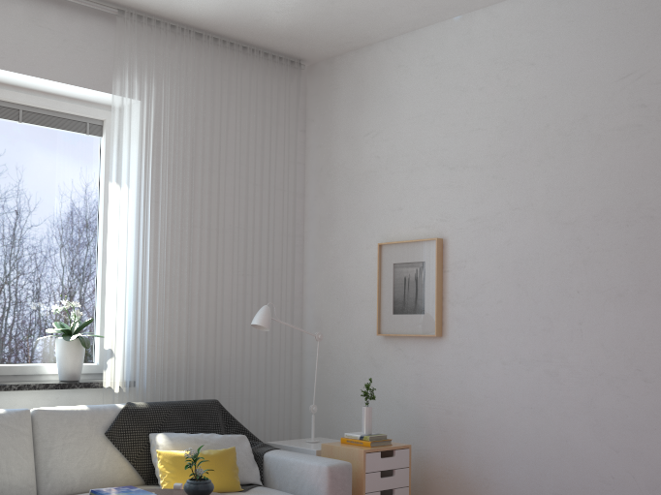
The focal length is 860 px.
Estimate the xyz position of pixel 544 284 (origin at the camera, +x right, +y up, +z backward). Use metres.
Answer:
(1.02, -0.18, -4.15)

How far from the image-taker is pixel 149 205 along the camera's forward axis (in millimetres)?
4558

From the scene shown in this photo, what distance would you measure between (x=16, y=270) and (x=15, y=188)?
0.42m

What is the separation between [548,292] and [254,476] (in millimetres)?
1669

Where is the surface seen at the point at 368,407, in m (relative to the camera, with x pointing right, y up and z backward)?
(0.19, -0.81, -4.32)

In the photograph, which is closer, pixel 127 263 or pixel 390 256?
pixel 127 263

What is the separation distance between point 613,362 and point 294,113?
2.48m

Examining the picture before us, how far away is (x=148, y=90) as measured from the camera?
4617 millimetres

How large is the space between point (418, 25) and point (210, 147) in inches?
52.5

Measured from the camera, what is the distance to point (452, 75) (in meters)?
4.67

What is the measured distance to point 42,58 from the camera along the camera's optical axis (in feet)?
14.1

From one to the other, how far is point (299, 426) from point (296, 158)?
166 centimetres

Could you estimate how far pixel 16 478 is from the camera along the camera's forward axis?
3.62 meters

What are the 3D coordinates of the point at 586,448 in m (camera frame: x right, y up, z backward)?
(1.17, -0.91, -3.91)

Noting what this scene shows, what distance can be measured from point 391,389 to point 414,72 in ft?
5.85

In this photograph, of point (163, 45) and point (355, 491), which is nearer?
point (355, 491)

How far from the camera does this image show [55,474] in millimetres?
3756

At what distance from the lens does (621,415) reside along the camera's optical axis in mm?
3807

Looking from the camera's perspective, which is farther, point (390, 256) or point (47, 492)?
point (390, 256)

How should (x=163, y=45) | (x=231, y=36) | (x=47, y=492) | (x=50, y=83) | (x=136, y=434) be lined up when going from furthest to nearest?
(x=231, y=36)
(x=163, y=45)
(x=50, y=83)
(x=136, y=434)
(x=47, y=492)

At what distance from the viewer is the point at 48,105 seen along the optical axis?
14.8 ft

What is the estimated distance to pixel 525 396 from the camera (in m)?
4.17

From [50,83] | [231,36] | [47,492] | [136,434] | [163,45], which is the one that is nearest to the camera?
[47,492]
